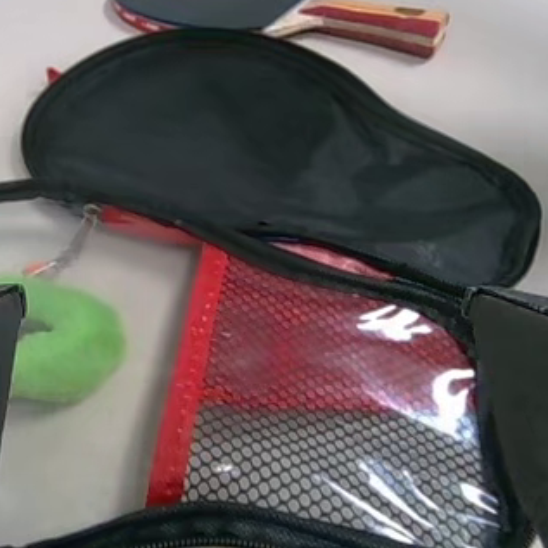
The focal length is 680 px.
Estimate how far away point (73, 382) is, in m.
0.249
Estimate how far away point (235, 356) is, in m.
0.249
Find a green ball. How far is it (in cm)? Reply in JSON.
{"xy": [71, 346], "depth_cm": 25.3}
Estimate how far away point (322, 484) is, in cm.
21.2
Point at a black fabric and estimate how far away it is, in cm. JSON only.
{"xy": [235, 130], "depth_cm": 36.6}
